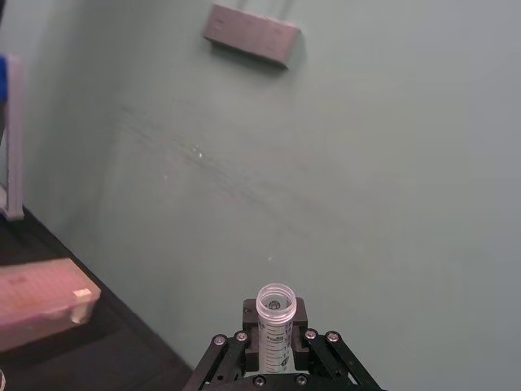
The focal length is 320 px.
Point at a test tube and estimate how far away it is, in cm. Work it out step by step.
Position in the image: (275, 299)
Endpoints: (259, 328), (291, 328)
Apparent size = 291 - 259 = 32 px
Physical size ≈ 1.4 cm
Distance from the camera = focal length · physical size / apparent size = 320 · 1.4 / 32 = 14.0 cm
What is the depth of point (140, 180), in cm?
95.2
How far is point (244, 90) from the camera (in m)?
0.799
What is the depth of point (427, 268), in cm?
61.6
